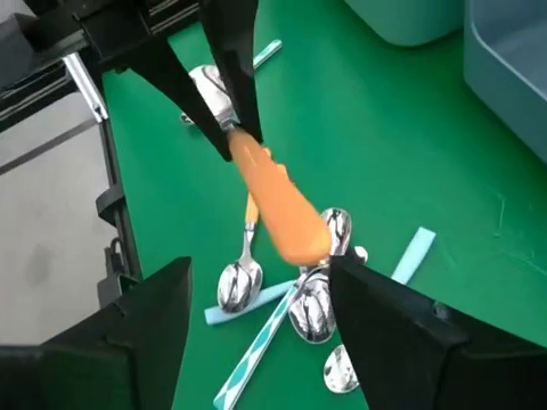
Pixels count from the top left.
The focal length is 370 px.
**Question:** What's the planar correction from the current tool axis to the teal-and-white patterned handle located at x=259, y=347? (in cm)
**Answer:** Move 2.0 cm right and 16.7 cm down.

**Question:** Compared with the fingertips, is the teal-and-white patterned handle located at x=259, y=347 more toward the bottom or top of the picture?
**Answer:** The teal-and-white patterned handle located at x=259, y=347 is closer to the bottom edge than the fingertips.

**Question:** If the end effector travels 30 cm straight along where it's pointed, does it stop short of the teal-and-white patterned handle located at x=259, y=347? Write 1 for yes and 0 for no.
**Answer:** 0

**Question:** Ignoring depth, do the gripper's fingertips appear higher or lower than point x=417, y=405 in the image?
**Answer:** In the image, the gripper's fingertips appear higher than point x=417, y=405.

